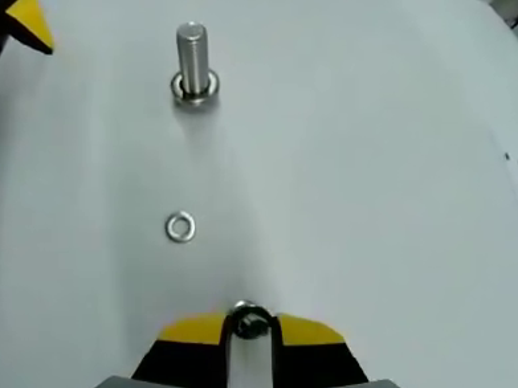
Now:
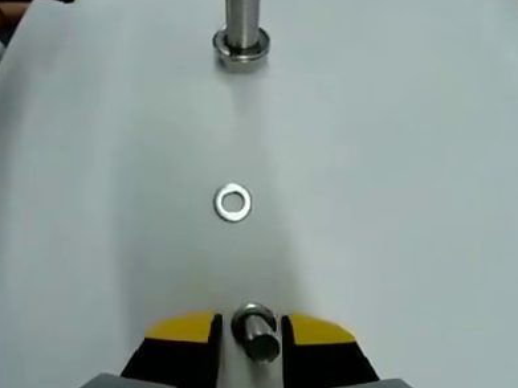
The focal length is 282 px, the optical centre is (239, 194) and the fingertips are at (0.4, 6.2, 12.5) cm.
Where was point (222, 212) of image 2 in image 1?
[173, 235]
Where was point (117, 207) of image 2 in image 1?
[92, 227]
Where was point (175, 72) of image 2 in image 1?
[139, 109]
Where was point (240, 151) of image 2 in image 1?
[193, 182]
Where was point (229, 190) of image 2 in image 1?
[178, 217]
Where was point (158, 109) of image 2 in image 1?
[124, 144]
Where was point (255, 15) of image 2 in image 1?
[204, 64]
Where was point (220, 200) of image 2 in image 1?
[171, 226]
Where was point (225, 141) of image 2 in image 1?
[180, 174]
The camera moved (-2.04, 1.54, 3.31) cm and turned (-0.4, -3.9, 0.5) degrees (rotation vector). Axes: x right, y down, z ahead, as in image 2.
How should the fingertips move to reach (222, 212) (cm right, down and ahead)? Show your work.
In image 1: (173, 235)
Lens distortion: small
Corrected for the turn = (173, 235) rotated by (0.4, 3.9, -0.5) degrees = (193, 233)
Parallax in x = 193 − 222 = -29 px
Pixels from centre = 193 − 239 = -46 px
Depth = (focal length × move right − pixels from centre × move ahead) ÷ parallax = (282 × (-2.04) − (-46) × 3.31) ÷ (-29) = (-575.28 − (-152.26)) ÷ (-29) = -423.02 ÷ (-29) = 14.6 cm
Right of the camera = (x − centre x) × depth ÷ focal length = (222 − 239) × 14.6 ÷ 282 = -0.9 cm
Down from the camera = (y − centre y) × depth ÷ focal length = (212 − 194) × 14.6 ÷ 282 = 0.9 cm
Offset = (right, down, depth) − fingertips = (-0.9, 0.9, 14.6) − (0.4, 6.2, 12.5) = (-1.3, -5.3, 2.1) cm
Between the fingers? no
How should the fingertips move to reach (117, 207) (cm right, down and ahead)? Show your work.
In image 1: (92, 227)
Lens distortion: too large to triangulate
Depth by eye ≈ 14.1 cm
Right of the camera ≈ -6.5 cm
Down from the camera ≈ 0.7 cm
Offset = (right, down, depth) − fingertips = (-6.5, 0.7, 14.1) − (0.4, 6.2, 12.5) = (-6.9, -5.5, 1.6) cm
Between the fingers? no
